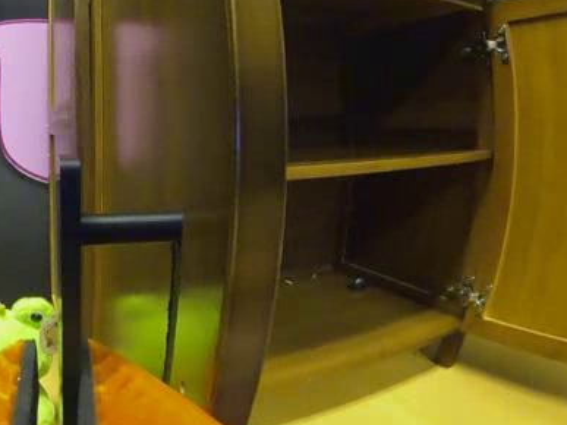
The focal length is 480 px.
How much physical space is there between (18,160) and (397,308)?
27.85 inches

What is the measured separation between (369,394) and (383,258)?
31.1 cm

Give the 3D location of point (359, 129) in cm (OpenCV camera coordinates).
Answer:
(15.5, -16.9, 90.0)

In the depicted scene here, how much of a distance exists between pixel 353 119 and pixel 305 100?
0.397 ft

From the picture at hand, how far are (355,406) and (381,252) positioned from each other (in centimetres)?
35.3

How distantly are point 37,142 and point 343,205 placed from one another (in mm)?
626

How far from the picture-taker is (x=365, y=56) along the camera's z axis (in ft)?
2.751

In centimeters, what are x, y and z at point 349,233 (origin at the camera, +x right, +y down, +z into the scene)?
(14.5, 5.4, 100.6)

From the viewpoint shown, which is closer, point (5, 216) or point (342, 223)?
point (5, 216)

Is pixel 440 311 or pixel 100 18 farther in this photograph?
pixel 440 311

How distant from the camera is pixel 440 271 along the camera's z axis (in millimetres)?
776

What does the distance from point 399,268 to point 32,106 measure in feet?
2.392

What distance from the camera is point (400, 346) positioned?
66.7cm

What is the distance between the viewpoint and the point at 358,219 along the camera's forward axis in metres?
0.974

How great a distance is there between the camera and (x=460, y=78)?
2.176 ft

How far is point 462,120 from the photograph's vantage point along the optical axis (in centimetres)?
67.9

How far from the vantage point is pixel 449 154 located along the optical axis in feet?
1.925

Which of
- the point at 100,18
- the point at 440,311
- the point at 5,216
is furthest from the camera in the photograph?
the point at 440,311

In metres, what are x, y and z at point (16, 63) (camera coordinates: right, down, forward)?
(-0.401, -0.261, 0.599)

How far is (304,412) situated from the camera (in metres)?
0.641

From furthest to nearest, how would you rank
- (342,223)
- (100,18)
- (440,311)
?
(342,223) > (440,311) > (100,18)

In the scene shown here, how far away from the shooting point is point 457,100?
26.72 inches

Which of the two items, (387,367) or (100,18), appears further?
(387,367)
